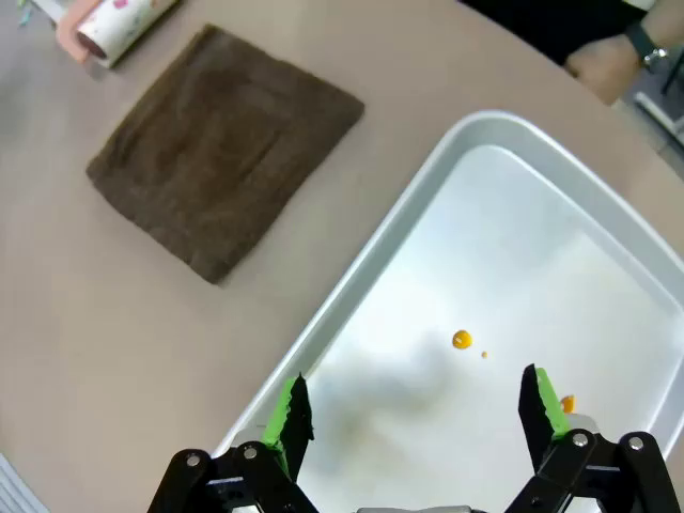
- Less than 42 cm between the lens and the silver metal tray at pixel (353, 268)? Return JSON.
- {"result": true}
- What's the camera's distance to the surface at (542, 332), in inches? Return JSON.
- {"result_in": 9.4}
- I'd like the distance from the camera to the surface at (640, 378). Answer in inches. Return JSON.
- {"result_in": 9.0}
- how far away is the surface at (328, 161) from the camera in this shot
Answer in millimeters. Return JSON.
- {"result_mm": 260}
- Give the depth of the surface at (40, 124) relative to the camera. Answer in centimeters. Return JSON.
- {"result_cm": 27.7}
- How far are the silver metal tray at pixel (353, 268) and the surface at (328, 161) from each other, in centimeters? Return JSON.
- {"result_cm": 8.3}
